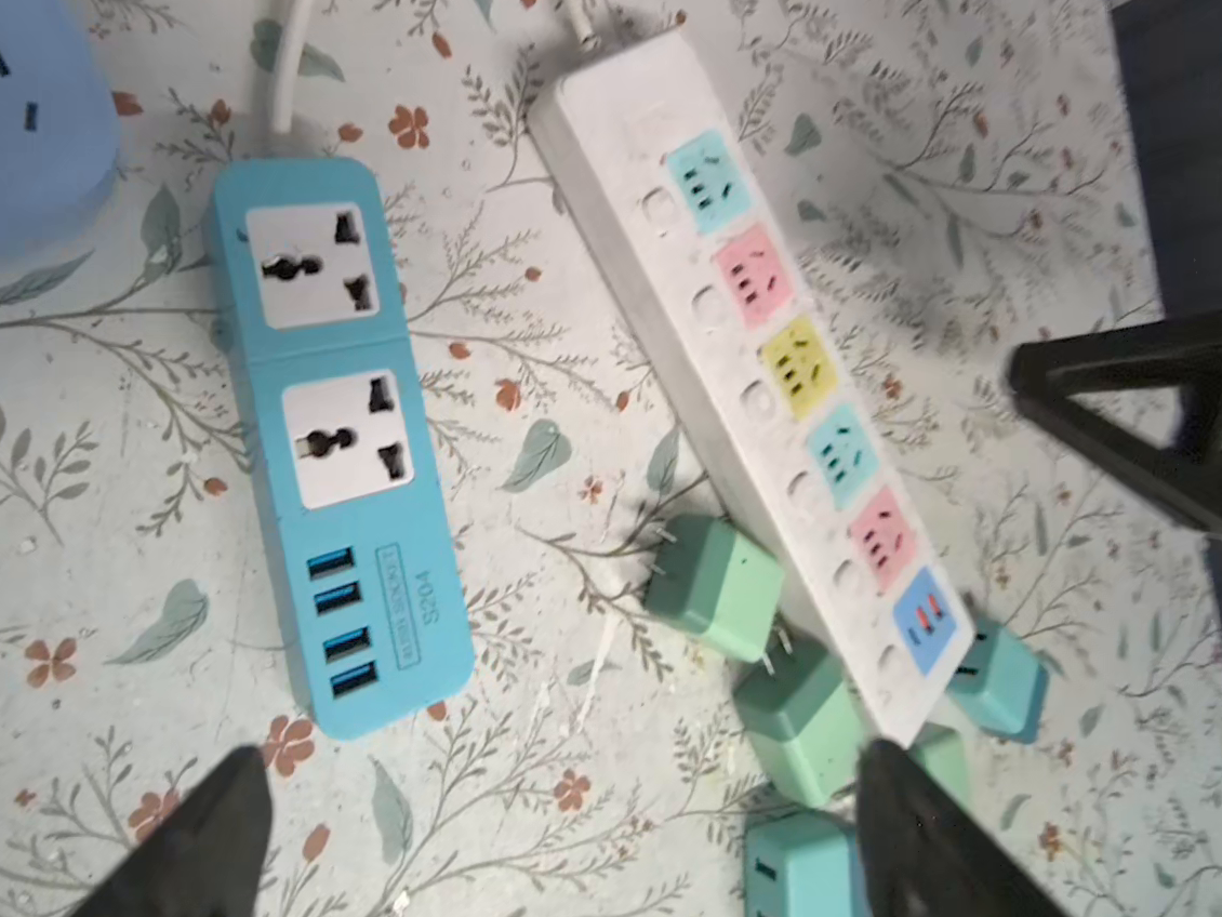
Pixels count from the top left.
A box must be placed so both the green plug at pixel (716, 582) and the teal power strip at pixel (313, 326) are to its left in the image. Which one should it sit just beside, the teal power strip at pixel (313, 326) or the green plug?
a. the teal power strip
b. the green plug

b

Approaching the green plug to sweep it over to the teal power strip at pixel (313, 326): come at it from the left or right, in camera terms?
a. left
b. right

b

